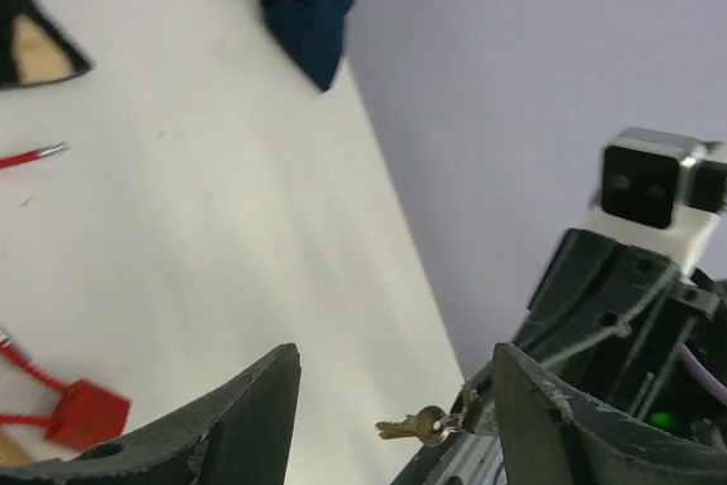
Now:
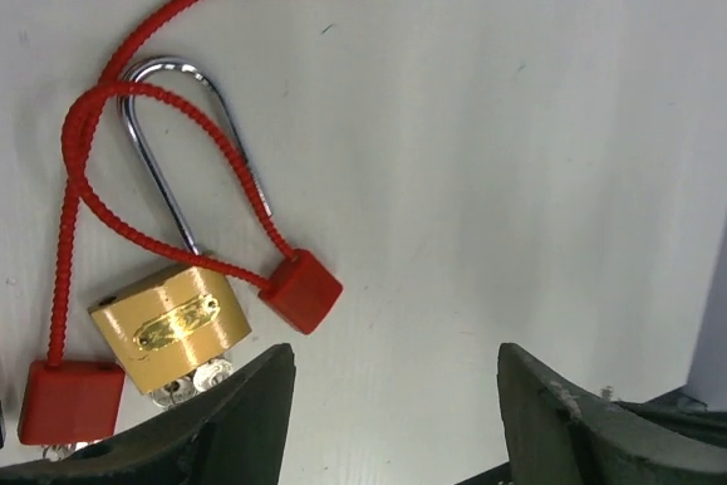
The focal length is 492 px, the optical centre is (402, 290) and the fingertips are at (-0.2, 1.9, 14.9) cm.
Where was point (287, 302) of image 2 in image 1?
[74, 433]
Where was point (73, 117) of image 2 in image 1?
out of view
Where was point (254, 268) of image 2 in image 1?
[31, 412]
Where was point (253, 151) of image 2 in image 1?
out of view
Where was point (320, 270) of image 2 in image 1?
[100, 394]
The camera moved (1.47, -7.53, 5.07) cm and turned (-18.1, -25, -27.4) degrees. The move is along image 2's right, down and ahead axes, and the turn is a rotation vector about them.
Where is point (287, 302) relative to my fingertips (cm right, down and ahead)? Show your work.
Match in image 1: (74, 433)
Lens distortion: small
With the camera's turn undone = (74, 433) rotated by (18.1, 25, 27.4) degrees = (332, 174)
Disparity in y = 174 - 302 = -128 px
Pixels from centre = 174 - 290 = -116 px
Depth = (focal length * move down - pixels from centre * move ahead) / disparity = (492 * (-7.53) - (-116) * 5.07) / (-128) = (-3704.76 - (-588.12)) / (-128) = -3116.64 / (-128) = 24.3 cm
Right of the camera = (x - centre x) * depth / focal length = (287 - 402) * 24.3 / 492 = -5.7 cm
Down from the camera = (y - centre y) * depth / focal length = (302 - 290) * 24.3 / 492 = 0.6 cm
From the fingertips = (right, down, depth) - fingertips = (-5.7, 0.6, 24.3) - (-0.2, 1.9, 14.9) = (-5.5, -1.3, 9.4) cm
Would the fingertips close on that exact spot? no
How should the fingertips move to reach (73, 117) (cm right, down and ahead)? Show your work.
Match in image 1: out of view, so can't triangulate
Estimated depth: about 17.6 cm
Right of the camera: about -12.0 cm
Down from the camera: about -6.3 cm
From the fingertips = (right, down, depth) - fingertips = (-12.0, -6.3, 17.6) - (-0.2, 1.9, 14.9) = (-11.8, -8.2, 2.7) cm
Would the fingertips close on that exact spot? no
